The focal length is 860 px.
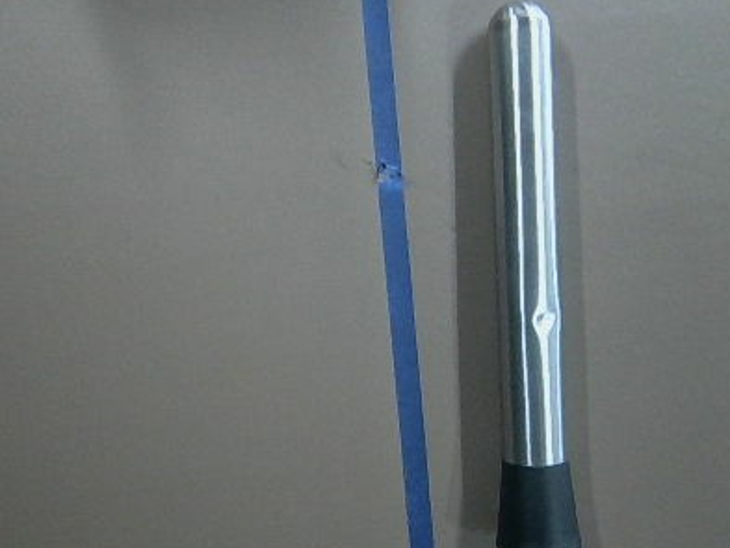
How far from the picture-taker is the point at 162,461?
0.333m

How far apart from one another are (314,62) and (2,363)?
16.6 centimetres

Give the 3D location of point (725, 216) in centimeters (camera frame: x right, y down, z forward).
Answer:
(14.3, -2.3, 35.1)

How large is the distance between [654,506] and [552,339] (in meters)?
0.088

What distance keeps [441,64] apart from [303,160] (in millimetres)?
65

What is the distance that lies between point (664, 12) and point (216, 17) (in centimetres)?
17.4

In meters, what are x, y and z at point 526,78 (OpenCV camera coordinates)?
(0.060, -0.072, 0.325)

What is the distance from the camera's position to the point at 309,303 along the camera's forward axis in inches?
13.24

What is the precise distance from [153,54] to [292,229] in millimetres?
85

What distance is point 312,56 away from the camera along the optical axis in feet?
1.094

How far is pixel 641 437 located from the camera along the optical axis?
351mm

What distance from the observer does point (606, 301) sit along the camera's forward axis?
34.8 centimetres

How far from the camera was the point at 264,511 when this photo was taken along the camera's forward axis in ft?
1.106

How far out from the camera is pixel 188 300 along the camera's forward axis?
1.088 feet

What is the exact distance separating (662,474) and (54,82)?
28.4cm

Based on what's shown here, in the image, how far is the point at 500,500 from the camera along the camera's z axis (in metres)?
0.333

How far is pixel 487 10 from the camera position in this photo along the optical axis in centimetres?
33.9

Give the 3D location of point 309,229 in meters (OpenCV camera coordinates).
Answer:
(-0.022, -0.017, 0.335)
